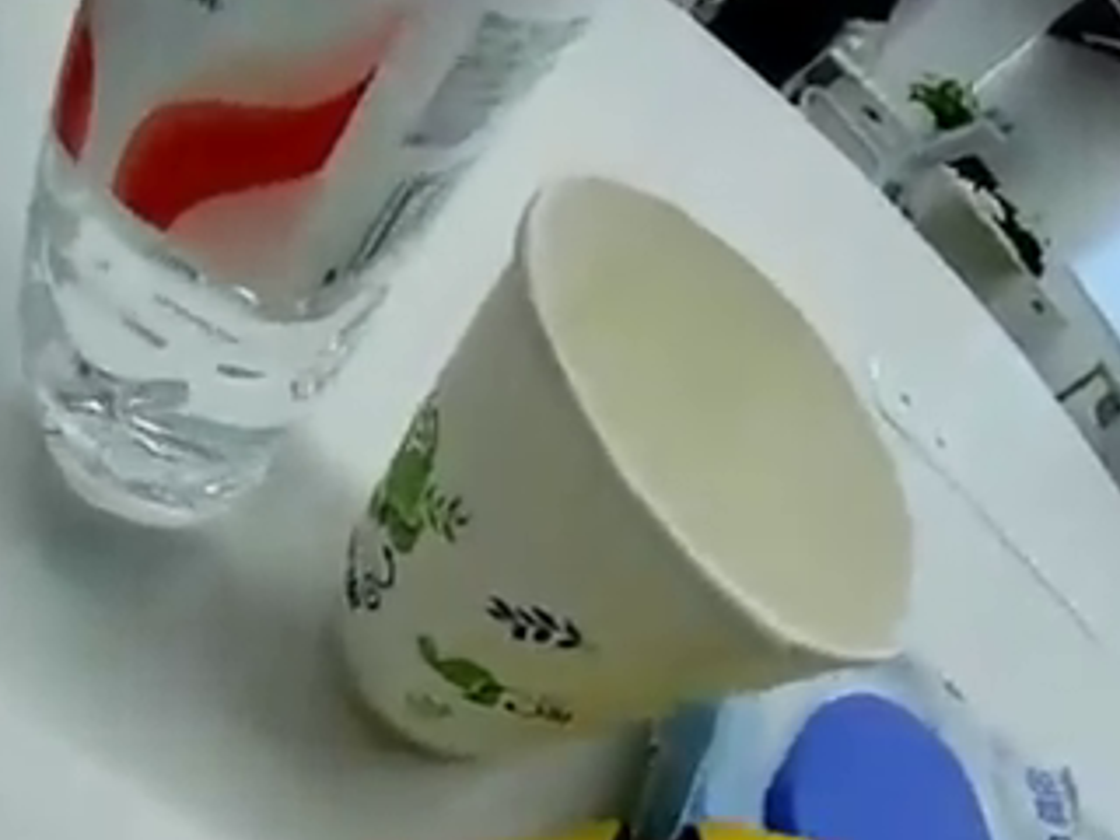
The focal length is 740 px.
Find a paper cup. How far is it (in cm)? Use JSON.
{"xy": [642, 509], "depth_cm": 6.7}
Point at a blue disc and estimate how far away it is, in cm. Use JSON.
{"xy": [866, 785], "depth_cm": 17.6}
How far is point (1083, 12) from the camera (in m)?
4.17
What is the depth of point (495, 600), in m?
0.08
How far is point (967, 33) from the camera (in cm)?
451.0
